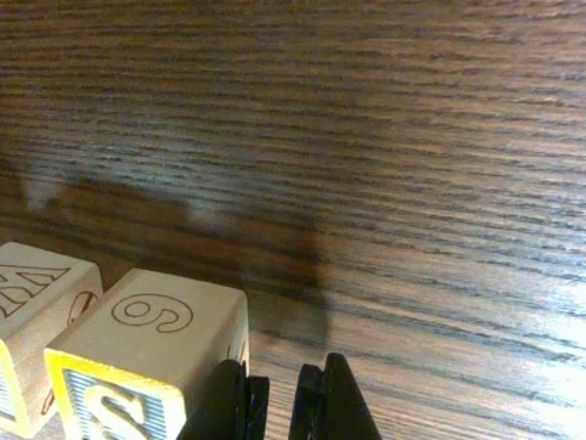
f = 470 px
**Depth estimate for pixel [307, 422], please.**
8.2 cm

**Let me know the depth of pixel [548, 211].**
7.9 cm

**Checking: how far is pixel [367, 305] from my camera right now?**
9.7 cm

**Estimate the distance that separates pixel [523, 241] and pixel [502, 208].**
0.7 cm

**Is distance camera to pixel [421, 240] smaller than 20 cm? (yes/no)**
Yes

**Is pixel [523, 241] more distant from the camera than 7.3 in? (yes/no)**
No

